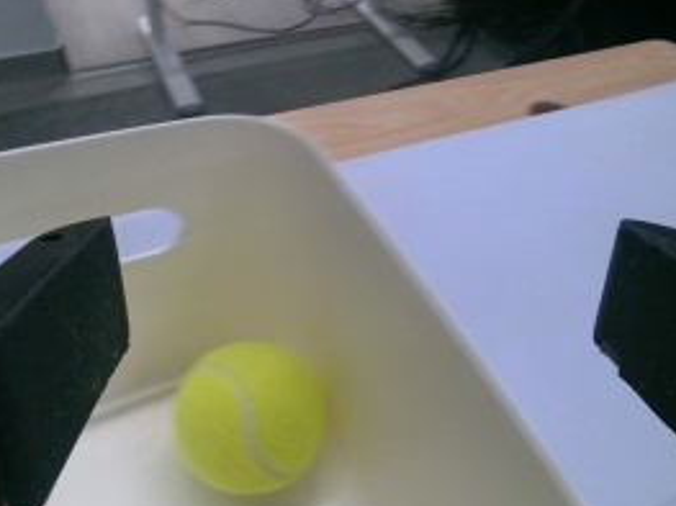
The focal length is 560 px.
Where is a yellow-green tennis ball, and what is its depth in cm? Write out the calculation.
Position in the image: (248, 399)
Endpoints: (250, 342), (250, 494)
Apparent span = 494 - 342 = 152 px
True span ~ 6.5 cm
Distance = focal length * true span / apparent span = 560 * 6.5 / 152 = 23.9 cm
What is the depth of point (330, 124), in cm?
49.0
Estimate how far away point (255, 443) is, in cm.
23.3
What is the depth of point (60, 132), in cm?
144.9
